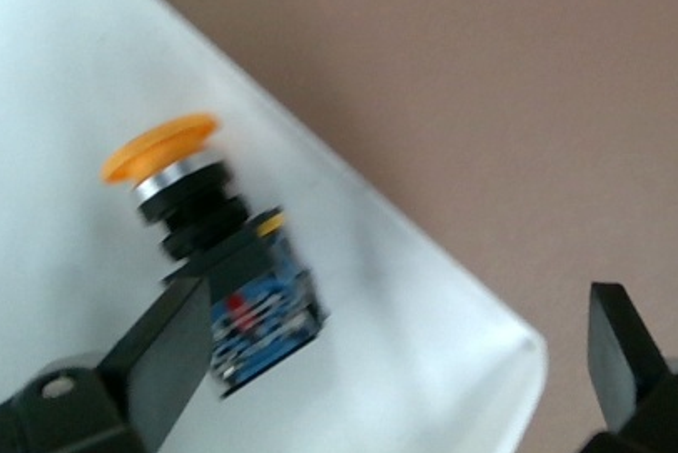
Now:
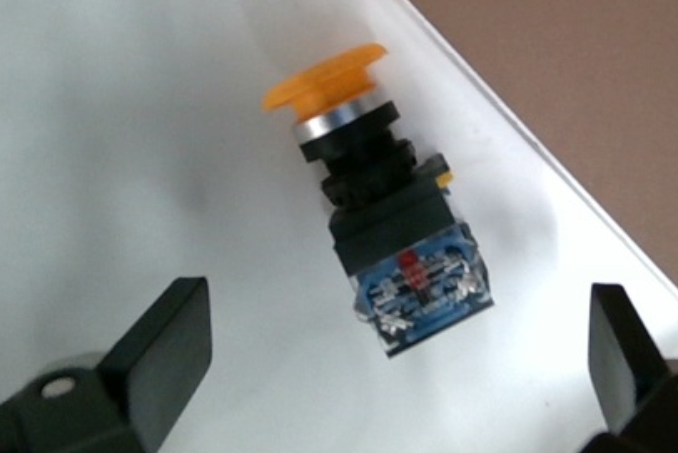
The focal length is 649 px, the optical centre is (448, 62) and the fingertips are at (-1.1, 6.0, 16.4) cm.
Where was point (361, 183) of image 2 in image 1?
[189, 236]
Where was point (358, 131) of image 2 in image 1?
[183, 190]
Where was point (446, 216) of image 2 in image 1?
[266, 260]
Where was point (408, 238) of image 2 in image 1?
[231, 283]
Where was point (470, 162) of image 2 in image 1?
[308, 212]
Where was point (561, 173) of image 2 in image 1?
[394, 213]
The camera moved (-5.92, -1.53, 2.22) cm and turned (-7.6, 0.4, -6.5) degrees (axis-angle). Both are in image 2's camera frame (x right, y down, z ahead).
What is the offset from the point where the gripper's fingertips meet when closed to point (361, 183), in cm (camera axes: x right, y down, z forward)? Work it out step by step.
Match in image 1: (189, 236)
Lens distortion: small
Corrected for the turn = (189, 236) rotated by (7.6, -0.4, 6.5) degrees = (177, 117)
Parallax in x = 177 - 361 = -184 px
Pixels from centre = 177 - 448 = -271 px
Depth = (focal length * move right - pixels from centre * move ahead) / parallax = (649 * (-5.92) - (-271) * 2.22) / (-184) = (-3842.08 - (-601.62)) / (-184) = -3240.46 / (-184) = 17.6 cm
Right of the camera = (x - centre x) * depth / focal length = (361 - 448) * 17.6 / 649 = -2.4 cm
Down from the camera = (y - centre y) * depth / focal length = (183 - 62) * 17.6 / 649 = 3.3 cm
From the fingertips = (right, down, depth) - fingertips = (-2.4, 3.3, 17.6) - (-1.1, 6.0, 16.4) = (-1.3, -2.7, 1.2) cm
Between the fingers? no
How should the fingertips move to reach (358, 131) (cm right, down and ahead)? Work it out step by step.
Match in image 1: (183, 190)
Lens distortion: small
Corrected for the turn = (183, 190) rotated by (7.6, -0.4, 6.5) degrees = (174, 72)
Parallax in x = 174 - 358 = -184 px
Pixels from centre = 174 - 448 = -274 px
Depth = (focal length * move right - pixels from centre * move ahead) / parallax = (649 * (-5.92) - (-274) * 2.22) / (-184) = (-3842.08 - (-608.28)) / (-184) = -3233.8 / (-184) = 17.6 cm
Right of the camera = (x - centre x) * depth / focal length = (358 - 448) * 17.6 / 649 = -2.4 cm
Down from the camera = (y - centre y) * depth / focal length = (131 - 62) * 17.6 / 649 = 1.9 cm
From the fingertips = (right, down, depth) - fingertips = (-2.4, 1.9, 17.6) - (-1.1, 6.0, 16.4) = (-1.3, -4.1, 1.2) cm
Between the fingers? no
